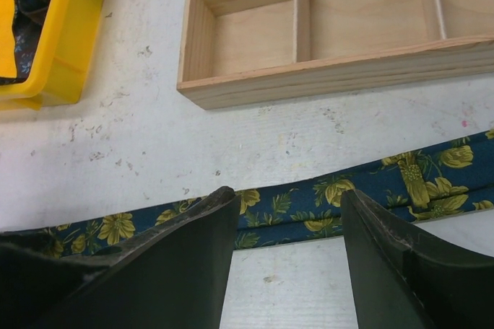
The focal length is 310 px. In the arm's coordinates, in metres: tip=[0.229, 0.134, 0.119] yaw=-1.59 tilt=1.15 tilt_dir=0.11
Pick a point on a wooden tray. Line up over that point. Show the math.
Wooden tray: at (284, 40)
Going straight down, the gripper lands at: (328, 212)
Error right in the picture ≈ -0.041 m
Error up in the picture ≈ 0.173 m
Picture right, in the arm's axes = (cos(yaw), sin(yaw)) = (cos(-1.59), sin(-1.59)) = (-0.019, -1.000)
Picture up, in the arm's axes = (-sin(yaw), cos(yaw)) = (1.000, -0.019)
Move = error right * picture right + error up * picture up = -0.041 * (-0.019, -1.000) + 0.173 * (1.000, -0.019) = (0.174, 0.038) m
New position = tip + move = (0.229, 0.134) + (0.174, 0.038) = (0.403, 0.172) m
Length of the move = sqrt(0.174^2 + 0.038^2) = 0.178 m
Lined up before moving (within 0.02 m)? 0.178 >= 0.02, so no
